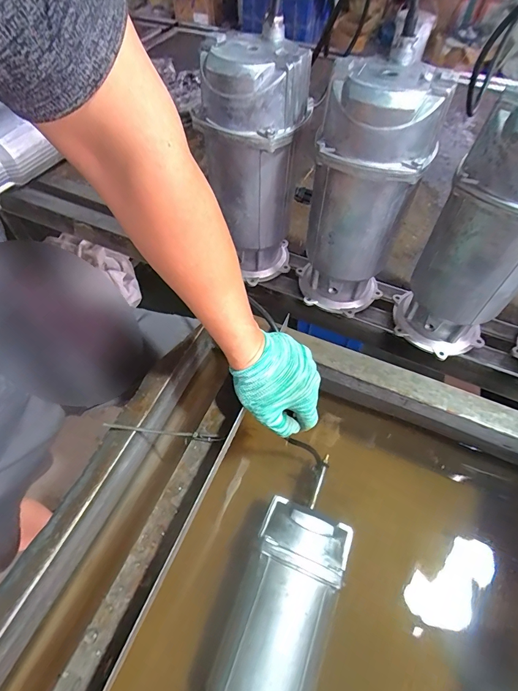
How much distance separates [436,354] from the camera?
509mm

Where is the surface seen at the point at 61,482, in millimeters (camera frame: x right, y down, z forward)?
(-660, 457, 1179)

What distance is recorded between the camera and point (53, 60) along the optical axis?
0.185 m

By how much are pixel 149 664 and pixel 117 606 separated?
0.611 ft

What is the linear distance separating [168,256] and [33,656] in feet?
1.655

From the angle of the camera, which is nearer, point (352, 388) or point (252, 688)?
point (252, 688)

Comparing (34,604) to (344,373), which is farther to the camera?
(344,373)

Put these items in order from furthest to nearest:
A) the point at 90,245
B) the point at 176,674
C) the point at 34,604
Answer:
the point at 90,245 > the point at 176,674 > the point at 34,604

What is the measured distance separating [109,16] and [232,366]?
304 millimetres

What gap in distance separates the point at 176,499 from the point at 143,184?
0.329m

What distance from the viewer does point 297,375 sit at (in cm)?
41.1

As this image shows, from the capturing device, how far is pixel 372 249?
462 mm

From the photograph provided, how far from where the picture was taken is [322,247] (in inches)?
18.90

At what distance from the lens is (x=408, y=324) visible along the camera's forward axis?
53.3cm

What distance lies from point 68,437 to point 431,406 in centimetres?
119.6

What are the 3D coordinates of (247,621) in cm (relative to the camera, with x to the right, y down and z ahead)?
(-1.4, 33.1, 42.3)

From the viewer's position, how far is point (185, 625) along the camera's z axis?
0.485 meters

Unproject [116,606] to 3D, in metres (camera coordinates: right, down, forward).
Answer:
(-0.141, 0.257, 0.348)

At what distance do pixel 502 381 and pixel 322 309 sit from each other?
11.28 inches

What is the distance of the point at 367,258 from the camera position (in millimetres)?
476

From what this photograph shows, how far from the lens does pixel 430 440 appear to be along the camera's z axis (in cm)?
54.6

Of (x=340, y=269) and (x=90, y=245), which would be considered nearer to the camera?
(x=340, y=269)

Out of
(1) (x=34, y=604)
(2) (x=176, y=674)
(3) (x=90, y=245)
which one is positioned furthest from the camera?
(3) (x=90, y=245)
